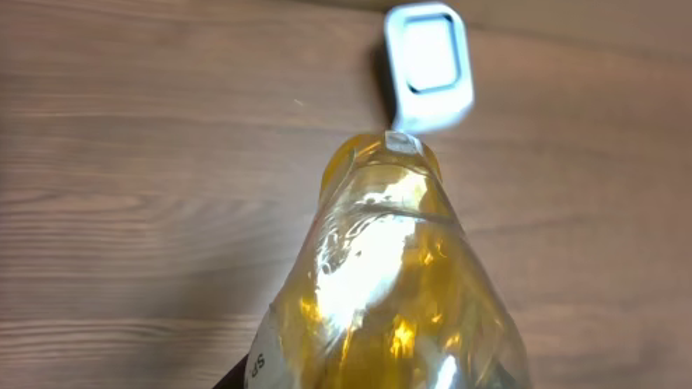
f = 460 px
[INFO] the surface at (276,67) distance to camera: 55cm.
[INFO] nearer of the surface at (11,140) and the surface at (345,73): The surface at (11,140).
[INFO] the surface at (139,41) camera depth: 52cm.
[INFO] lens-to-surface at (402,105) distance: 50cm.
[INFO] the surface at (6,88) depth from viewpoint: 48cm.
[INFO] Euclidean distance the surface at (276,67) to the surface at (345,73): 8cm.
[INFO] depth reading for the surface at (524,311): 54cm.
